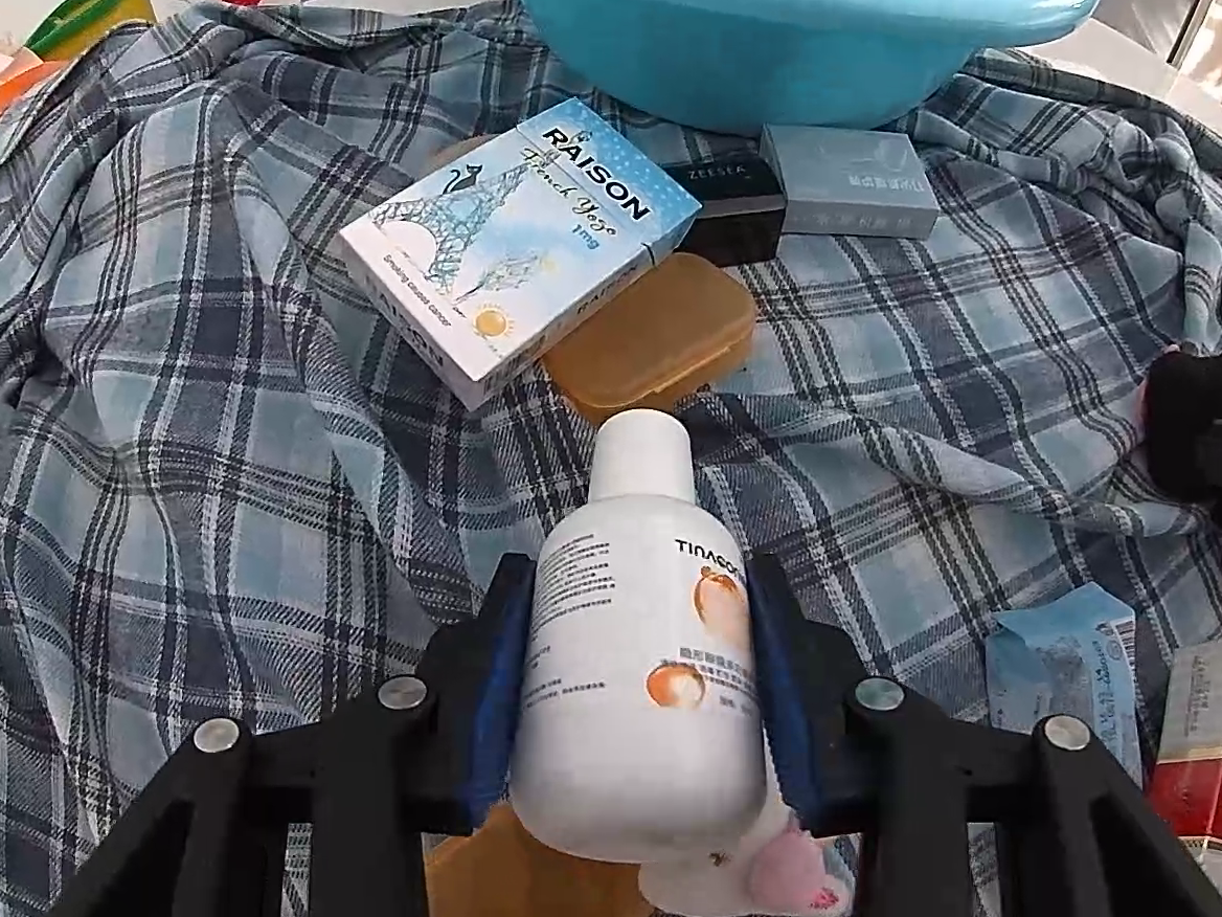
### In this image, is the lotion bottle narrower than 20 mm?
no

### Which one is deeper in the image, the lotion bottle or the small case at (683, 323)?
the small case

